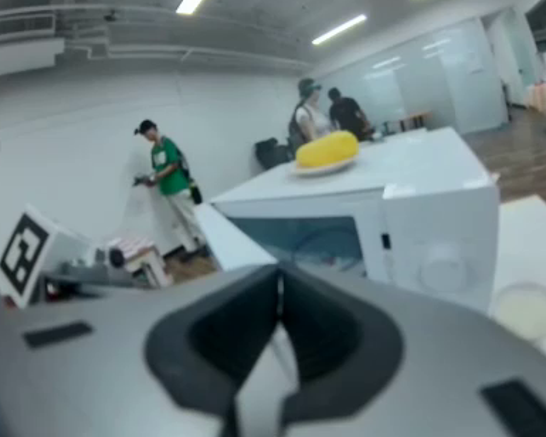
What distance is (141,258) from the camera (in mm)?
1177

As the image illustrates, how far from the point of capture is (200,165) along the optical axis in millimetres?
3274

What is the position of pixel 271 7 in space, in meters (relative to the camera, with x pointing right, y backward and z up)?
(-0.058, -2.987, 4.220)

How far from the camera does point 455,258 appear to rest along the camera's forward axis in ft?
0.520

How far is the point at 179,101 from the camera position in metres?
2.889

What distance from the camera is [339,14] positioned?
3.491 m

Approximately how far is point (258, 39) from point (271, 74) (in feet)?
2.958

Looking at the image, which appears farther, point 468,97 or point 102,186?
point 468,97

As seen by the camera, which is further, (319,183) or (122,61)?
(122,61)

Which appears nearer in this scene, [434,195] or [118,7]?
[434,195]

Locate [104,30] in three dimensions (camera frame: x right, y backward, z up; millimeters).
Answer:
(-2104, -1506, 2071)

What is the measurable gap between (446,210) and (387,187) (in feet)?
0.192

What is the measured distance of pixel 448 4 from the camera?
6.945 feet

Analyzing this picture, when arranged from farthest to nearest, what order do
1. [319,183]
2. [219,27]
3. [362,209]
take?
1. [219,27]
2. [319,183]
3. [362,209]

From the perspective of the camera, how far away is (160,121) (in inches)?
107.95

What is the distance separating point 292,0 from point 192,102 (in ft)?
10.042

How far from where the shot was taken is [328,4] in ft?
9.722

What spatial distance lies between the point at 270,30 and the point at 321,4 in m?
1.582

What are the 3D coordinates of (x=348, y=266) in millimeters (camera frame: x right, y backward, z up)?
(154, -440, -103)

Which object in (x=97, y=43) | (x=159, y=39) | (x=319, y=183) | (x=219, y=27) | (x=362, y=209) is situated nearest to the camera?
(x=362, y=209)

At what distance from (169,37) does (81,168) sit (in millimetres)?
2418

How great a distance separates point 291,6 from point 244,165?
363.0cm

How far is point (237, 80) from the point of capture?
362.5 centimetres
